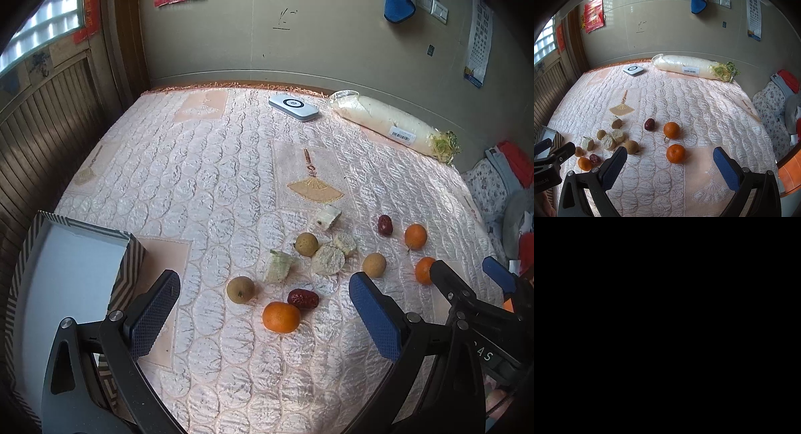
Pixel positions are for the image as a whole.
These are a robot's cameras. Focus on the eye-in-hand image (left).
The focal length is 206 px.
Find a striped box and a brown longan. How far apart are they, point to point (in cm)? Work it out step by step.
Striped box: pixel (130, 267), depth ~ 16.6 cm
Brown longan: pixel (240, 290), depth ~ 16.7 cm
Gap across the image ~ 11.1 cm
Depth gap = 16.7 - 16.6 = 0.1 cm
Straight-line distance = sqrt(gap across the image**2 + depth gap**2) = sqrt(11.1**2 + 0.1**2) = 11.1 cm
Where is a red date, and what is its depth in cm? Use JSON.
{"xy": [303, 299], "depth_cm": 17.1}
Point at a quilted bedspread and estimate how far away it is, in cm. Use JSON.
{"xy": [207, 173], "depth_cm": 26.5}
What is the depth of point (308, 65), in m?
0.540
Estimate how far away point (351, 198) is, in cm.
26.2
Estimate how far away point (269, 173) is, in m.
0.275
